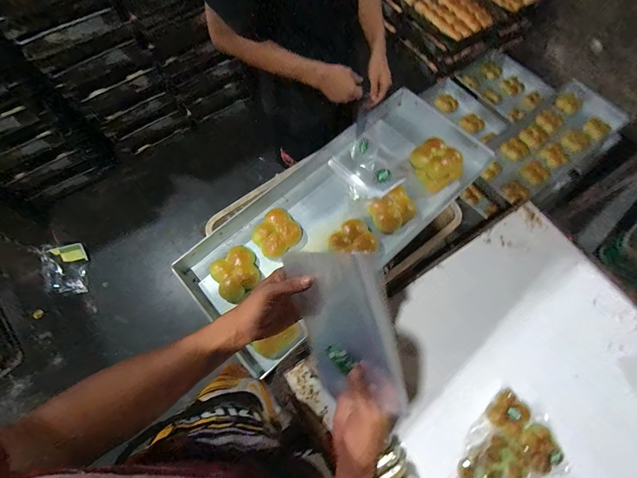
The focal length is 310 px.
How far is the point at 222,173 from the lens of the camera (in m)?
1.713

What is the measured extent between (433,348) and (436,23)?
5.387 feet

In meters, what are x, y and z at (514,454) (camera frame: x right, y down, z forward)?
(0.558, 0.615, 0.887)

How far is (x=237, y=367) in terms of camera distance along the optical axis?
2.760 feet

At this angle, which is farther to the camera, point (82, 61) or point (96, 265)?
point (96, 265)

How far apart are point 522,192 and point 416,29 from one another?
1068 millimetres

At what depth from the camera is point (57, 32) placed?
106.0cm

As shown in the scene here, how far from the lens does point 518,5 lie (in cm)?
166.5

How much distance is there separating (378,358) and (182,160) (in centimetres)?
170.6

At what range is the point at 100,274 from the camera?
1453mm

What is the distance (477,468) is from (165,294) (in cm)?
138.9

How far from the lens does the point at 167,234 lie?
5.195ft

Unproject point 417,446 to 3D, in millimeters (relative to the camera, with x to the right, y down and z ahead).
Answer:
(331, 692, 1037)

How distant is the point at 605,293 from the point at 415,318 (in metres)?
0.650

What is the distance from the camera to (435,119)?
3.075 feet

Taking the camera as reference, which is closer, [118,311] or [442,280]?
[442,280]

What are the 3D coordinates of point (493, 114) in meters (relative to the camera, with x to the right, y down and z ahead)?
(0.925, -0.658, 1.642)

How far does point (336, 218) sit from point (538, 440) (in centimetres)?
92.2

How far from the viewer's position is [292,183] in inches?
35.04

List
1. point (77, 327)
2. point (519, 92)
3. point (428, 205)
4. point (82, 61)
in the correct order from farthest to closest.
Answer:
point (519, 92) > point (77, 327) > point (82, 61) > point (428, 205)

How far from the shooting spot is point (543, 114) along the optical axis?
5.106ft

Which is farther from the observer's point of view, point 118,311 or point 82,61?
point 118,311

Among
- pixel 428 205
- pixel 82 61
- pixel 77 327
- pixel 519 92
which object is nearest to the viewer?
pixel 428 205
